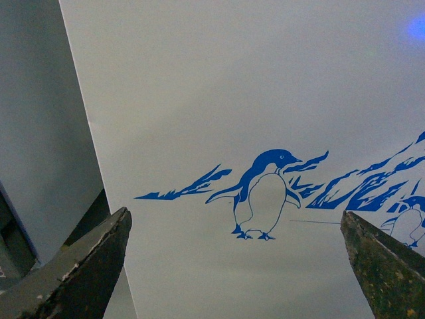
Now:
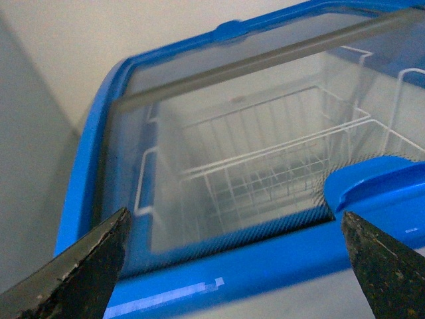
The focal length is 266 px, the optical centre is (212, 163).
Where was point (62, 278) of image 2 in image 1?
on the gripper
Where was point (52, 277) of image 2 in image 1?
on the gripper
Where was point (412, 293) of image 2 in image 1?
on the gripper
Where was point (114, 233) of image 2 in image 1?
on the gripper
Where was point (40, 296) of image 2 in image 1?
on the gripper
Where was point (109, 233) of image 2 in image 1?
on the gripper
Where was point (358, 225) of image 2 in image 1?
on the gripper
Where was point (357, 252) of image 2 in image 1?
on the gripper
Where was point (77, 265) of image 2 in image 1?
on the gripper
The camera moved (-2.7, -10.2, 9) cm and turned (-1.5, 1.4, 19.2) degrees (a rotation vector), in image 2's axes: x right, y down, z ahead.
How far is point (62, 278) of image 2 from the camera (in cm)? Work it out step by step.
Match in image 1: it moves with the camera, so can't triangulate
Depth ≈ 6.4 cm
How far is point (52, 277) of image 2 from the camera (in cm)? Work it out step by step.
Match in image 1: it moves with the camera, so can't triangulate
Depth ≈ 6.4 cm
